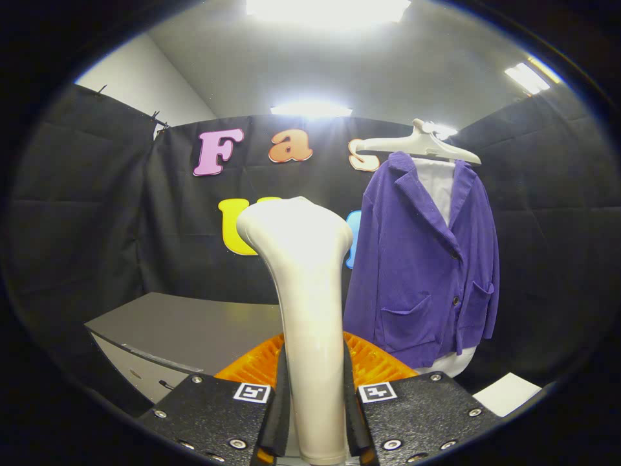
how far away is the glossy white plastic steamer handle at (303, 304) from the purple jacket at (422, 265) 15.3 inches
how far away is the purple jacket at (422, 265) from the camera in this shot 16.1 inches
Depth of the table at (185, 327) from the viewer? 13.8 inches
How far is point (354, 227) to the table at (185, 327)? 33.6 inches
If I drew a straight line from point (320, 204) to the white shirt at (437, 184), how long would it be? 25.3 inches
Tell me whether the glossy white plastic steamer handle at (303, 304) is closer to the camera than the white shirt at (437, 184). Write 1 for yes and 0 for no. 1
